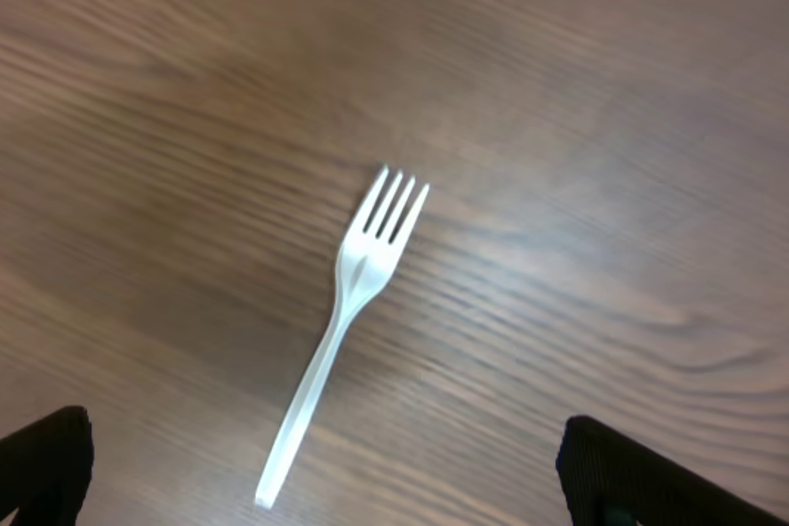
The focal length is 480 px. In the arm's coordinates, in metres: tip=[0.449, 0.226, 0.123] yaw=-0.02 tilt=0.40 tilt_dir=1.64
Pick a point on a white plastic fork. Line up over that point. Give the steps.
White plastic fork: at (371, 247)
Where the gripper would land: (336, 316)
Error right in the picture ≈ 0.015 m
Error up in the picture ≈ 0.032 m
Picture right, in the arm's axes = (cos(yaw), sin(yaw)) = (cos(-0.02), sin(-0.02)) = (1.000, -0.020)
Picture up, in the arm's axes = (-sin(yaw), cos(yaw)) = (0.020, 1.000)
Move = error right × picture right + error up × picture up = 0.015 × (1.000, -0.020) + 0.032 × (0.020, 1.000) = (0.016, 0.032) m
Goal = tip + move = (0.449, 0.226) + (0.016, 0.032) = (0.465, 0.258) m
Distance to move = √(0.016² + 0.032²) = 0.036 m
Lined up before the move (within 0.02 m)? 0.036 ≥ 0.02, so no
